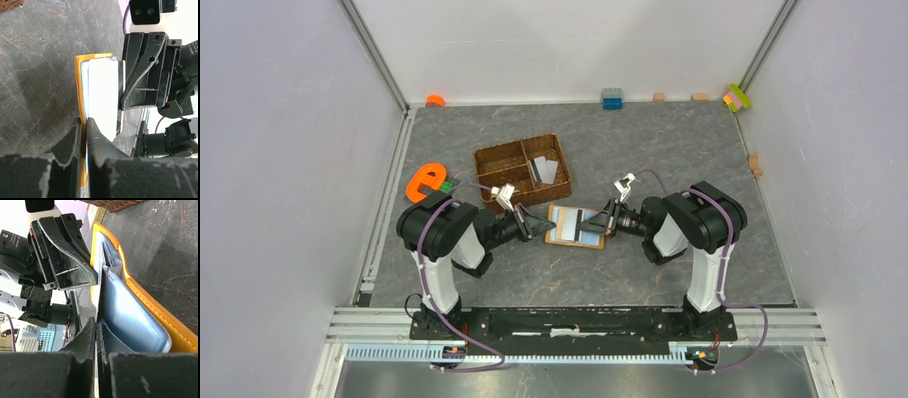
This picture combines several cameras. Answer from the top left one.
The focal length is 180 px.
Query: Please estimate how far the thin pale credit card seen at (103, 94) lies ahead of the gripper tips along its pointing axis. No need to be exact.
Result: around 0.02 m
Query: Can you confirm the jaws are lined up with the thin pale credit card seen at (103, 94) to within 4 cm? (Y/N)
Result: Y
